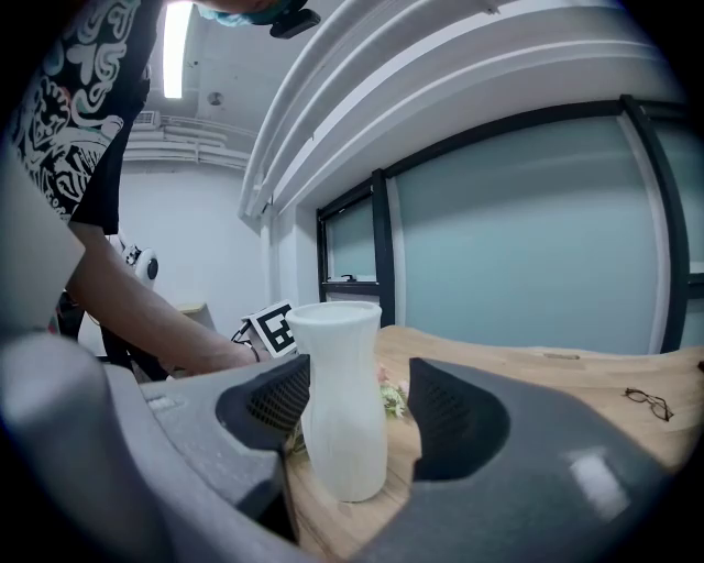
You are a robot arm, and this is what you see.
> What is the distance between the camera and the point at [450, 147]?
78 centimetres
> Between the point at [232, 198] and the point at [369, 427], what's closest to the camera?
The point at [369, 427]
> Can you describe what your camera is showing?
A white vase stands between two gray gripper jaws on a wooden table, with a person's arm on the left and frosted windows behind.
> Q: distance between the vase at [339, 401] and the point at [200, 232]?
288 centimetres
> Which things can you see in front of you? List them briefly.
vase, flowers, glasses, table, person, windows
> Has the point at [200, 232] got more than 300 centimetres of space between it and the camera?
No
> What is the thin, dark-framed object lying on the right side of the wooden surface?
a pair of glasses
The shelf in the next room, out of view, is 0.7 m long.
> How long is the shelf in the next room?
The shelf in the next room is 0.7 m long.
